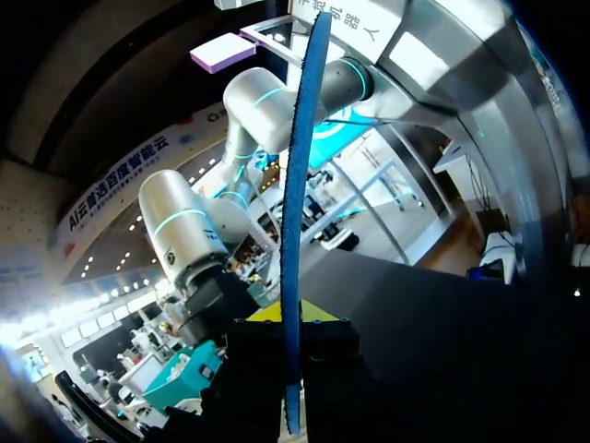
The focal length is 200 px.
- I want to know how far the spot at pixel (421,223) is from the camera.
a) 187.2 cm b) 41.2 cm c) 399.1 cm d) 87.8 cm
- a
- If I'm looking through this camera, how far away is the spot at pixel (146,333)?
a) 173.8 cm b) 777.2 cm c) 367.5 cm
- c
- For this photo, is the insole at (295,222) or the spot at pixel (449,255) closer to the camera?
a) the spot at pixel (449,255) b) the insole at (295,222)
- b
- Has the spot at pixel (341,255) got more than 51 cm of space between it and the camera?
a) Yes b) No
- a
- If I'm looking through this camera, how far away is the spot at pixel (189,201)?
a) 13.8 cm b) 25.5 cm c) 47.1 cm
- b
